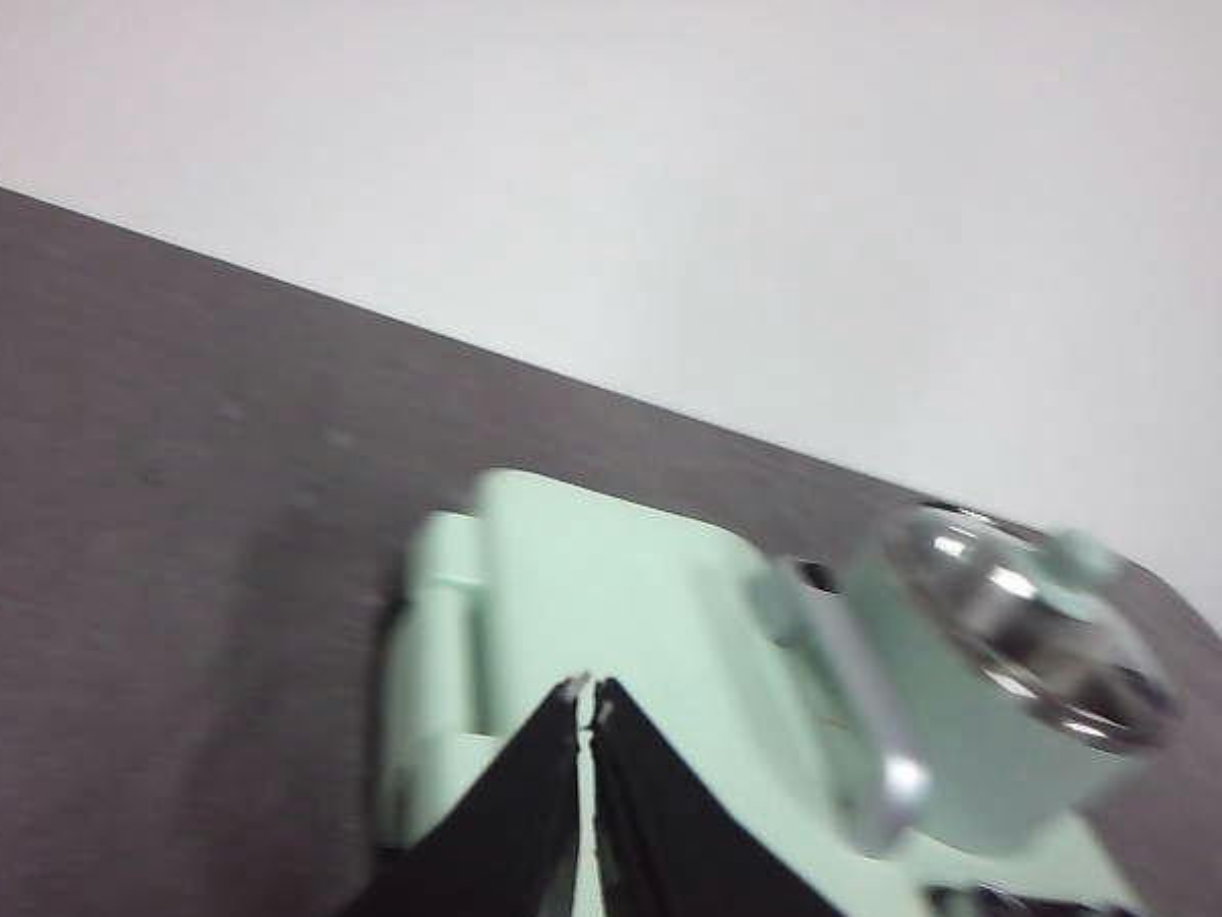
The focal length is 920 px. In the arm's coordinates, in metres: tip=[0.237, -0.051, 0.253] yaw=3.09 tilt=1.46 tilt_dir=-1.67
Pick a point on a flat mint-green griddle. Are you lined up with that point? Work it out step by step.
Flat mint-green griddle: at (592, 633)
Going straight down, the gripper lands: below the picture
Gap right in the picture ≈ 0.057 m
Gap up in the picture ≈ 0.210 m
Picture right, in the arm's axes = (cos(yaw), sin(yaw)) = (cos(3.09), sin(3.09)) = (-0.999, 0.052)
Picture up, in the arm's axes = (-sin(yaw), cos(yaw)) = (-0.052, -0.999)
Move = gap right · picture right + gap up · picture up = 0.057 · (-0.999, 0.052) + 0.210 · (-0.052, -0.999) = (-0.068, -0.207) m
New position = tip + move = (0.237, -0.051) + (-0.068, -0.207) = (0.169, -0.258) m
Length of the move = √((-0.068)² + (-0.207)²) = 0.218 m
Lined up (within 0.02 m)? 0.218 ≥ 0.02, so no
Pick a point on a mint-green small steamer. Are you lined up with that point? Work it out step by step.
Mint-green small steamer: at (979, 702)
Going straight down, the gripper lands: below the picture
Gap right in the picture ≈ 0.219 m
Gap up in the picture ≈ 0.211 m
Picture right, in the arm's axes = (cos(yaw), sin(yaw)) = (cos(3.09), sin(3.09)) = (-0.999, 0.052)
Picture up, in the arm's axes = (-sin(yaw), cos(yaw)) = (-0.052, -0.999)
Move = gap right · picture right + gap up · picture up = 0.219 · (-0.999, 0.052) + 0.211 · (-0.052, -0.999) = (-0.230, -0.199) m
New position = tip + move = (0.237, -0.051) + (-0.230, -0.199) = (0.007, -0.250) m
Length of the move = √((-0.230)² + (-0.199)²) = 0.304 m
Lined up (within 0.02 m)? 0.304 ≥ 0.02, so no
